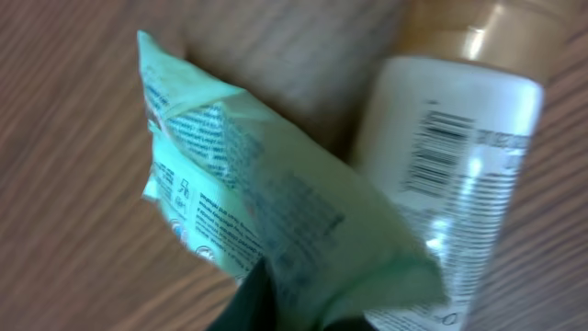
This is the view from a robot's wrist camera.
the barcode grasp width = 1.4 cm.
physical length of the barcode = 2.5 cm.
